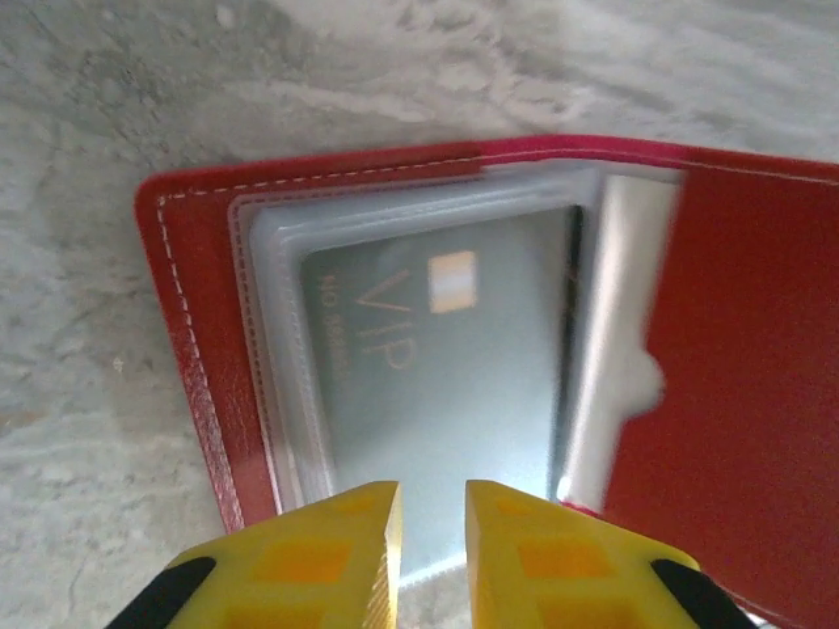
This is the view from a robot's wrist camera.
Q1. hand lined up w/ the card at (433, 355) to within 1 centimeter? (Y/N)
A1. N

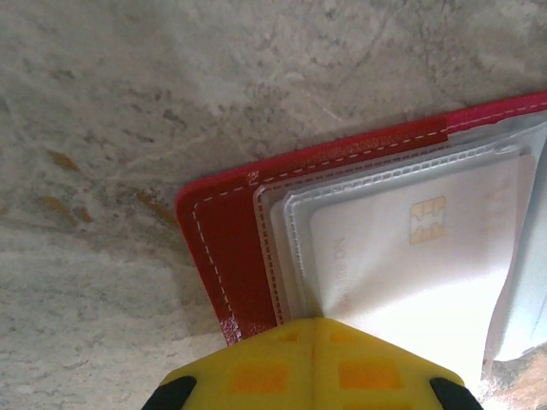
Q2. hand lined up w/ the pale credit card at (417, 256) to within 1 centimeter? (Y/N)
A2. N

